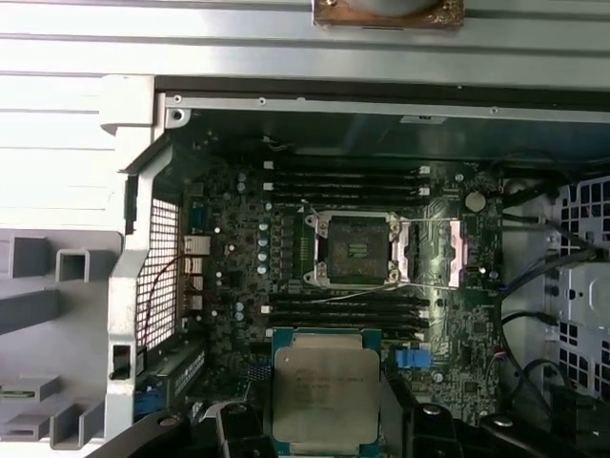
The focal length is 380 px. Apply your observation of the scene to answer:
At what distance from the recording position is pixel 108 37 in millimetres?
397

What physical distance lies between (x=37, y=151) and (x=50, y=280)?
13.5 centimetres

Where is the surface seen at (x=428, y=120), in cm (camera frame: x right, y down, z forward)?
(7.8, -7.0, 23.6)

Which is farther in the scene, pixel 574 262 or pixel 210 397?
pixel 210 397

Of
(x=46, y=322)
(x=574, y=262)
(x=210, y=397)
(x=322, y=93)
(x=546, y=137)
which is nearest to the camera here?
(x=322, y=93)

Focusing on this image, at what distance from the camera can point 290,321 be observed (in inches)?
14.24

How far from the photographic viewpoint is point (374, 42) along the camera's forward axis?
1.307 feet

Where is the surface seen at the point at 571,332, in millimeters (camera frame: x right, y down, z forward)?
(256, 95, 357)

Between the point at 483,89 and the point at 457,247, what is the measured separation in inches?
5.47

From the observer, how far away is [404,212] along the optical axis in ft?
1.21

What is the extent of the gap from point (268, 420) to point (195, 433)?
4.3cm

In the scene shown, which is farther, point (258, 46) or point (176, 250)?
point (258, 46)

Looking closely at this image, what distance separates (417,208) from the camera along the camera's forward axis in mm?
367

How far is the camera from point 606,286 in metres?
0.29

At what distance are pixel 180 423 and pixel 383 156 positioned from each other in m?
0.31

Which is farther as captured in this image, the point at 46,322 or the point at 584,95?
the point at 46,322

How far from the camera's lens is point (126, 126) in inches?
8.73

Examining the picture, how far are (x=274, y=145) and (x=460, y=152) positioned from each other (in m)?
0.17

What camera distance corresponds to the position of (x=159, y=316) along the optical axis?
291 millimetres

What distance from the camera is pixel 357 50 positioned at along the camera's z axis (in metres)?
0.40

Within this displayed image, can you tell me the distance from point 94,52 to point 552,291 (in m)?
0.54

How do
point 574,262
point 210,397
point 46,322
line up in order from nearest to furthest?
point 574,262 < point 210,397 < point 46,322

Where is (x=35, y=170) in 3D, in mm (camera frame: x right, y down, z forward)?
(-279, -65, 390)
